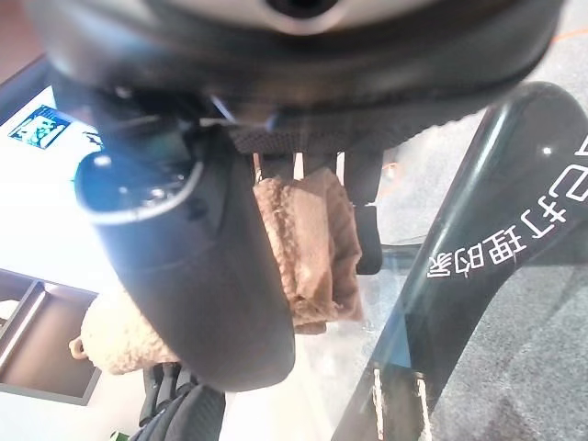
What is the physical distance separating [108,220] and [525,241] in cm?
25.6

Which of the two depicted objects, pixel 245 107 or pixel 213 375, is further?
pixel 213 375

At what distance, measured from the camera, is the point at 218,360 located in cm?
7.2

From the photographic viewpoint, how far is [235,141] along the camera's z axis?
2.55 inches

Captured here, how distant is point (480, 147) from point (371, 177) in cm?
22.6

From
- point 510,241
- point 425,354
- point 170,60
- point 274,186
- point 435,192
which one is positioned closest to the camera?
point 170,60

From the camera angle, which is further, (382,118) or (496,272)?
(496,272)

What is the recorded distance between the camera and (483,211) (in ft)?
0.801

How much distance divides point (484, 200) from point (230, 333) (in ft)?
0.872

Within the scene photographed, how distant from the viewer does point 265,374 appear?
8.1cm

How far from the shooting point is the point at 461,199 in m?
0.271

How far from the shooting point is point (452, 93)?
0.053 m

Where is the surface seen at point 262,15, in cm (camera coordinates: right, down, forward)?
(-0.5, -3.2, 4.0)

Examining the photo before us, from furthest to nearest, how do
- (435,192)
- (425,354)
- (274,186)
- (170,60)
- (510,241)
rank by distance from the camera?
(435,192) → (425,354) → (510,241) → (274,186) → (170,60)

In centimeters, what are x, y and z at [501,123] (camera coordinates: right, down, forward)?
(19.9, -10.4, 26.4)

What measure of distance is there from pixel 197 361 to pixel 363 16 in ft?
0.266

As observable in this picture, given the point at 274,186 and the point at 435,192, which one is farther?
the point at 435,192

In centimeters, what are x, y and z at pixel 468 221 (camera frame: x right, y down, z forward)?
(16.1, -0.9, 25.5)

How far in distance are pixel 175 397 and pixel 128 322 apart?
0.205 feet

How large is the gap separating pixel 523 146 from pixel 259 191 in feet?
0.858

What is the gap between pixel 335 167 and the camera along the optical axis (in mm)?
112

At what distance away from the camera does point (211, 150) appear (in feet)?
0.168

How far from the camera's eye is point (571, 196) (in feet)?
0.612
